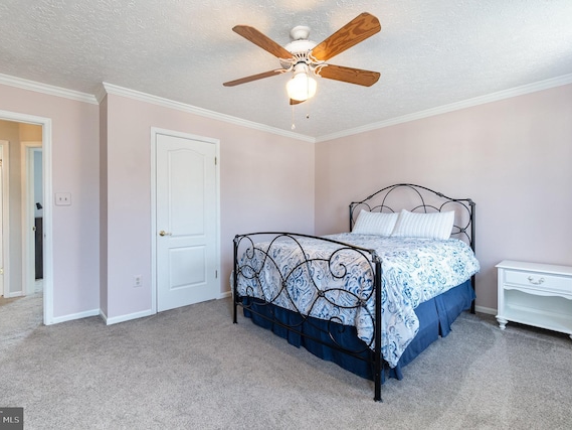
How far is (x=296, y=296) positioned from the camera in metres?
2.31

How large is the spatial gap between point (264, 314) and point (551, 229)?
2876 millimetres

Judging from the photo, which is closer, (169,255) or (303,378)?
(303,378)

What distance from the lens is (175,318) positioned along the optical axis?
10.0 feet

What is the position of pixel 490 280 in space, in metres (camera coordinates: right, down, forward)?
(2.24, 0.72, 3.29)

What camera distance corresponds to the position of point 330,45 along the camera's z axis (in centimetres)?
176

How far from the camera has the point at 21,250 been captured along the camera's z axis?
375 centimetres

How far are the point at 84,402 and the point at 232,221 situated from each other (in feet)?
8.19

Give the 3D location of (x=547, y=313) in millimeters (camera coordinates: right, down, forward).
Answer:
(2456, 928, 2840)

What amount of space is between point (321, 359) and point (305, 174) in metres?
3.20

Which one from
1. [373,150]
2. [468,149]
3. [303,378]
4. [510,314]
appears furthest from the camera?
[373,150]

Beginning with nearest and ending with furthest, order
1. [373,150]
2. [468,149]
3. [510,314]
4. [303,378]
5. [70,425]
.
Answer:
1. [70,425]
2. [303,378]
3. [510,314]
4. [468,149]
5. [373,150]

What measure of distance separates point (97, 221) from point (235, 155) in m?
1.83

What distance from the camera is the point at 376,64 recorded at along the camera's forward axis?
252 cm

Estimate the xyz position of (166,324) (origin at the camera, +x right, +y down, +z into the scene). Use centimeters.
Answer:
(-121, 110, 289)

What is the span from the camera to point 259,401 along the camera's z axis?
1.76m

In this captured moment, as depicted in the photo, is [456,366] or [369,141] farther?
[369,141]

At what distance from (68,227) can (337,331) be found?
9.26ft

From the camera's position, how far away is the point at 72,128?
2.94m

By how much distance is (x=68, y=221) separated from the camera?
9.58ft

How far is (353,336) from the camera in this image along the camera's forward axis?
6.60 ft

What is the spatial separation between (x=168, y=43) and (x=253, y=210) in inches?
94.8
